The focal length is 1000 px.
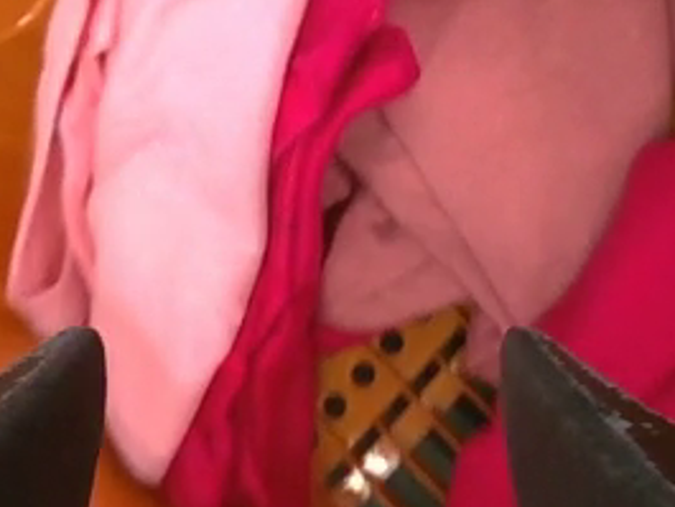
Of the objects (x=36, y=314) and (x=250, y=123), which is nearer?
(x=250, y=123)

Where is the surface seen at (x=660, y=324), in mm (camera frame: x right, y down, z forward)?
(89, 19, 278)

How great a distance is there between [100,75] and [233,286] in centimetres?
7.2

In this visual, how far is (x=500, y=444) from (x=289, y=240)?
93mm

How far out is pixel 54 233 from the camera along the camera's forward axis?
32.7 centimetres

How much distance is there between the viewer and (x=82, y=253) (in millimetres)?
313

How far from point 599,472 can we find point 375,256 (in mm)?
215

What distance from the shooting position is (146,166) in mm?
267

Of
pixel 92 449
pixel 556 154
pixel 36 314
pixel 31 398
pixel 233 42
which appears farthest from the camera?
pixel 36 314

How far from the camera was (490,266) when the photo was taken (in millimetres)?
303

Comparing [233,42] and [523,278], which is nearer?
[233,42]

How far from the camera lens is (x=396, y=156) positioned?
0.296 meters

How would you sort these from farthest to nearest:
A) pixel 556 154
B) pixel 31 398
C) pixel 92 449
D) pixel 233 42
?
pixel 556 154, pixel 233 42, pixel 92 449, pixel 31 398

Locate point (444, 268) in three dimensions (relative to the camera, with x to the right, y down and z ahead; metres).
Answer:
(0.033, 0.004, 0.312)

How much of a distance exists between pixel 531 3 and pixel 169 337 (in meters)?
0.140

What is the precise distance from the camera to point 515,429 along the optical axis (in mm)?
140

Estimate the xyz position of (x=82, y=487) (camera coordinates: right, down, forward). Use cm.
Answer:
(-3.4, 3.1, 13.5)

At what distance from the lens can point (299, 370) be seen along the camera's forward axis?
30.8 cm

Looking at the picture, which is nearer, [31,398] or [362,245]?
[31,398]

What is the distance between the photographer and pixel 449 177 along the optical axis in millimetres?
294

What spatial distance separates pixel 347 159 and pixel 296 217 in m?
0.050

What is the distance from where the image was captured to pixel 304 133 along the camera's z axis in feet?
0.774

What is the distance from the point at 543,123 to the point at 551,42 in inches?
0.92
